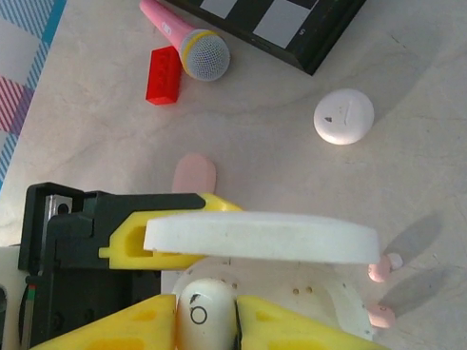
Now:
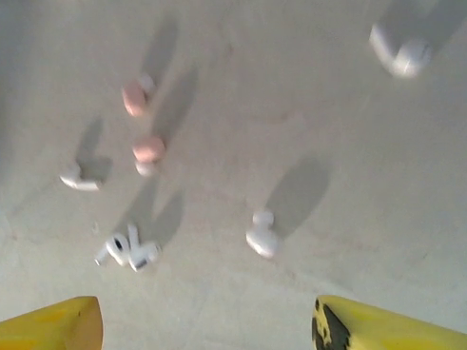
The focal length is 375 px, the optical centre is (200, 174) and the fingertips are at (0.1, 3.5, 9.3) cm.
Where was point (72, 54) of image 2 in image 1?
[323, 197]
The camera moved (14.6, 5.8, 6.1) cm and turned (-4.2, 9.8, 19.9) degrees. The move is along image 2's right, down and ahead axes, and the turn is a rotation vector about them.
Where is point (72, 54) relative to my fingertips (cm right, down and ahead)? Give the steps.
Same point in image 1: (323, 197)
Lens distortion: small
Corrected for the turn = (323, 197) rotated by (4.2, -9.8, -19.9) degrees = (252, 139)
Disparity in x = 252 - 72 = 180 px
Pixels from centre = 252 - 200 = 52 px
Depth = (focal length * move right - pixels from centre * move ahead) / disparity = (375 * 14.6 - 52 * 6.1) / 180 = (5475 - 317.2) / 180 = 5157.8 / 180 = 28.7 cm
Right of the camera = (x - centre x) * depth / focal length = (72 - 200) * 28.7 / 375 = -9.8 cm
Down from the camera = (y - centre y) * depth / focal length = (54 - 174) * 28.7 / 375 = -9.2 cm
Offset = (right, down, depth) - fingertips = (-9.8, -9.2, 28.7) - (0.1, 3.5, 9.3) = (-9.9, -12.7, 19.4) cm
Between the fingers? no
